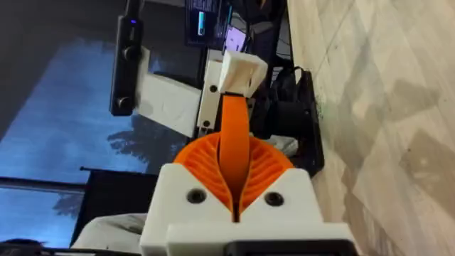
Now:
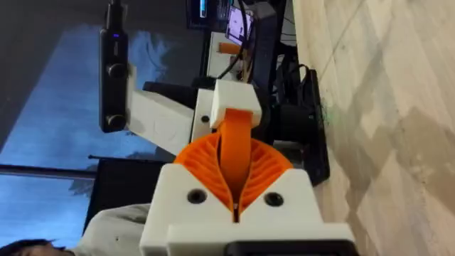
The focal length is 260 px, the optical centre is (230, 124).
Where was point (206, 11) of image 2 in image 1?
[204, 28]
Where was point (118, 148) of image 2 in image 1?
[110, 161]
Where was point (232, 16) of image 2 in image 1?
[228, 34]
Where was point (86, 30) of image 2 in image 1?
[85, 44]
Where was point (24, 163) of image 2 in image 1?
[12, 174]
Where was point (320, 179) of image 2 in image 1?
[316, 169]
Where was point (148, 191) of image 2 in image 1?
[139, 204]
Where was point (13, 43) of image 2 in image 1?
[11, 54]
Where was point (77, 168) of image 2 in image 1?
[67, 181]
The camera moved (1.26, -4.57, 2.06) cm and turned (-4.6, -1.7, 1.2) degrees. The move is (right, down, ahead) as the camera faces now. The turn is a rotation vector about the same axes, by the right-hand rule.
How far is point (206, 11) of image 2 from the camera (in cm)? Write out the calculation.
Match in image 1: (204, 28)
Lens distortion: small
Without the rotation = (204, 28) rotated by (4.6, 1.7, -1.2) degrees = (209, 4)
Shift in y = 4 - 11 = -7 px, too small to triangulate
Estimated depth ≈ 172.7 cm
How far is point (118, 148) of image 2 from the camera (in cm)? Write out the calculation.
Match in image 1: (110, 161)
Lens distortion: small
Without the rotation = (110, 161) rotated by (4.6, 1.7, -1.2) degrees = (121, 142)
Shift in y = 142 - 148 = -6 px, too small to triangulate
Estimated depth ≈ 205.6 cm
